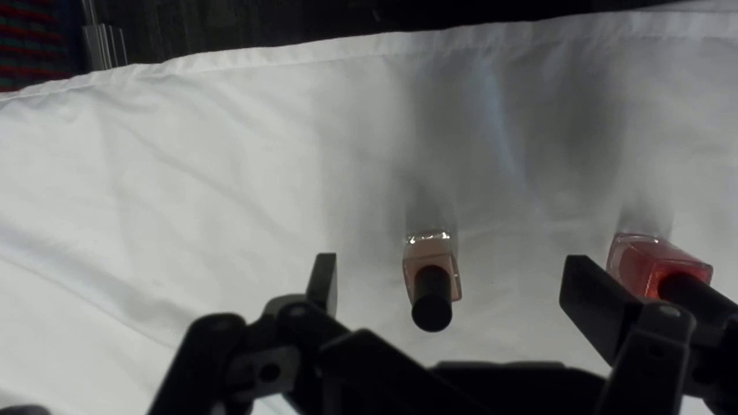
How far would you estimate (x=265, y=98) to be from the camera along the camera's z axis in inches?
9.59

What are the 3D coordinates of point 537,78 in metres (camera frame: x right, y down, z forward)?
(0.087, -0.069, 0.221)

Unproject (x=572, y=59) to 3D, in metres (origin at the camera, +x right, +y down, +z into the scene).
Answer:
(0.103, -0.077, 0.216)

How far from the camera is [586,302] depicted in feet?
0.470

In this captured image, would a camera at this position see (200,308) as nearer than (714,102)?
No

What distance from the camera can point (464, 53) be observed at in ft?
0.731

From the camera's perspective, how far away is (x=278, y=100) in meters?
0.243

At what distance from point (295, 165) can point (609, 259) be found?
0.187 metres

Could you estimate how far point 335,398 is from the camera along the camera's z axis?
0.317 feet

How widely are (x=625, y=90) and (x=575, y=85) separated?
25mm

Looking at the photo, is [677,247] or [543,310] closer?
[677,247]

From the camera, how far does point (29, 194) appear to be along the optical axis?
279 millimetres

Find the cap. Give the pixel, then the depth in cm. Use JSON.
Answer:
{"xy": [432, 312], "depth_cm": 17.7}

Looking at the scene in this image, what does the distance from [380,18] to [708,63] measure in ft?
0.541

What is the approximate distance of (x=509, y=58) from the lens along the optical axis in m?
0.220

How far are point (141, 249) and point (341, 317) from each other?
13.8 cm

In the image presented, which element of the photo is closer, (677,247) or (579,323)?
(579,323)

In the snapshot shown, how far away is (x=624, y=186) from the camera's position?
0.228m
